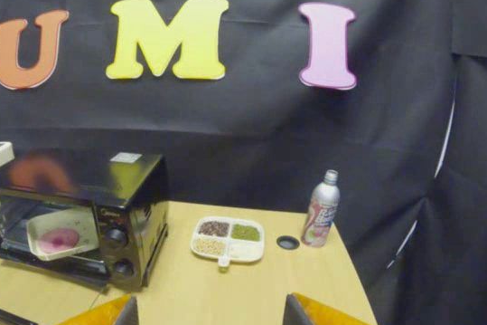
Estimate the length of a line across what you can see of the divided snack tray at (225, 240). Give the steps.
Physical size ≈ 15.7 cm
Opposite edges: (192, 239), (263, 246)
Size in pixels = √((263 − 192)² + (246 − 239)²) = 71 px
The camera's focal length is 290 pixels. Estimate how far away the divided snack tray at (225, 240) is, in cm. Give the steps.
Depth = focal length × physical size / size in pixels = 290 × 15.7 / 71 = 64.1 cm
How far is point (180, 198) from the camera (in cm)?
87.3
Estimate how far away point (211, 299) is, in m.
0.473
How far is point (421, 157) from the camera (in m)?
0.715
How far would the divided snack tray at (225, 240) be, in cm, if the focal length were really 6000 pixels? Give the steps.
Depth = focal length × physical size / size in pixels = 6000 × 15.7 / 71 = 1326.8 cm
